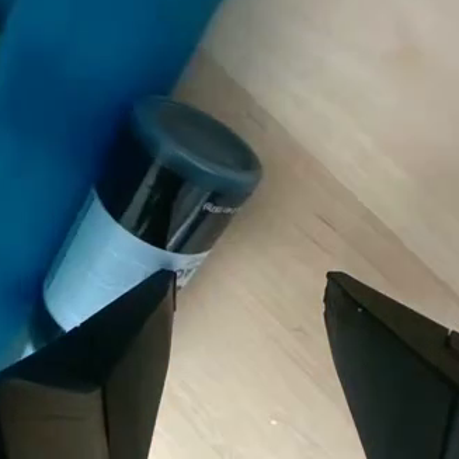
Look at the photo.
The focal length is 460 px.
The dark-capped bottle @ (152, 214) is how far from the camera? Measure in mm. 105 millimeters.
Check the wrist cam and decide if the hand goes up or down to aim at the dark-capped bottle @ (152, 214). Up.
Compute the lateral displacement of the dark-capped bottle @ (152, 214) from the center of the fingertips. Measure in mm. Left 22 millimeters.
